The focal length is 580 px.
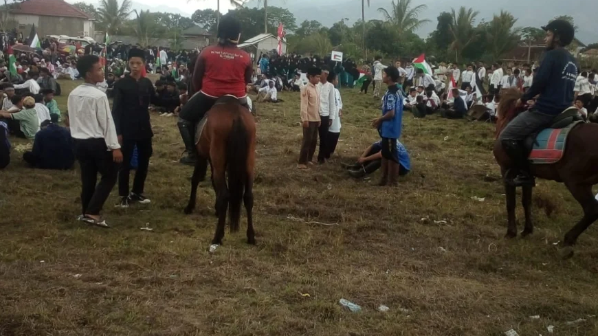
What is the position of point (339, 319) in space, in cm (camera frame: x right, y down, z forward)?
(31, 113, 437)

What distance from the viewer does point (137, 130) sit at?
24.0ft

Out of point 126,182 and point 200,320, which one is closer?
point 200,320

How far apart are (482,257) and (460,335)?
206 centimetres

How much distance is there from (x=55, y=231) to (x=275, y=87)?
1666 cm

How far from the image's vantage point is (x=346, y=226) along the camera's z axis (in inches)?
277

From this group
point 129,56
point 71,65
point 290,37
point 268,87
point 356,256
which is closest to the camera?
point 356,256

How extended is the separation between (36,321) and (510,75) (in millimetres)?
21068

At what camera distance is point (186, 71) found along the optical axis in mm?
20712

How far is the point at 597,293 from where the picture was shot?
5.18 meters

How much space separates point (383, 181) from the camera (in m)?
9.29

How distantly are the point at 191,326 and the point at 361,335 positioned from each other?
1.21m

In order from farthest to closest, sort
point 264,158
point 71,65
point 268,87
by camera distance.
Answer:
point 71,65
point 268,87
point 264,158

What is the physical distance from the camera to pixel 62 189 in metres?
8.29

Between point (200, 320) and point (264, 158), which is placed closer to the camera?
point (200, 320)

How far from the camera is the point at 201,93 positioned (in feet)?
21.4

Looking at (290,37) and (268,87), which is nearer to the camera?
(268,87)

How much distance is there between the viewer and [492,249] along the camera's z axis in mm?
6402

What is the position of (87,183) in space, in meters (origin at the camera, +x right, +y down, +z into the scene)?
(-2.43, 0.18, 6.67)

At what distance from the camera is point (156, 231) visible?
6648mm

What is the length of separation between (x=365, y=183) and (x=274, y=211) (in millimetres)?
2290

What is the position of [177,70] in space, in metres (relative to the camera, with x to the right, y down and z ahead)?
(-5.77, -4.65, 27.35)

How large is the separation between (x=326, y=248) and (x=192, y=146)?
3.61 m
